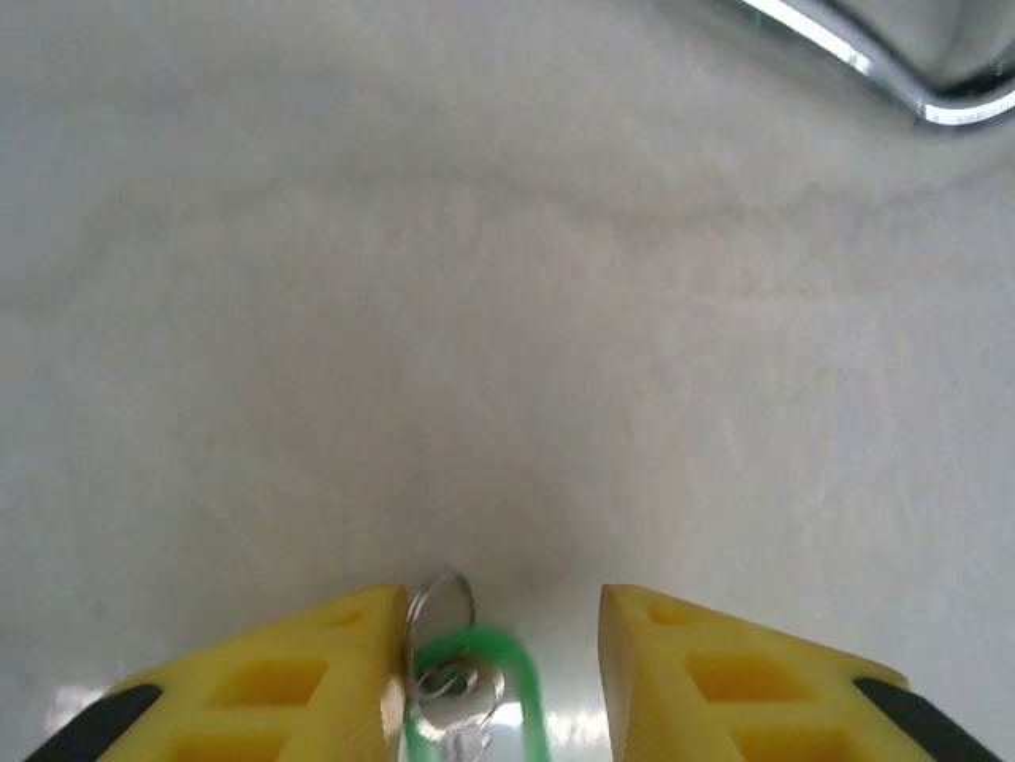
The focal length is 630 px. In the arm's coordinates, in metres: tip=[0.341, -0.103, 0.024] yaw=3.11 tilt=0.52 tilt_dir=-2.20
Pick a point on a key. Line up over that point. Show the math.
Key: pixel (452, 680)
Spot straight below the gripper: (491, 603)
Error right in the picture ≈ -0.007 m
Error up in the picture ≈ -0.011 m
Picture right, in the arm's axes = (cos(yaw), sin(yaw)) = (cos(3.11), sin(3.11)) = (-1.000, 0.032)
Picture up, in the arm's axes = (-sin(yaw), cos(yaw)) = (-0.032, -1.000)
Move = error right × picture right + error up × picture up = -0.007 × (-1.000, 0.032) + (-0.011) × (-0.032, -1.000) = (0.007, 0.011) m
New position = tip + move = (0.341, -0.103) + (0.007, 0.011) = (0.348, -0.092) m
Length of the move = √(0.007² + 0.011²) = 0.013 m
Lined up before the move (within 0.02 m)? 0.013 < 0.02, so yes
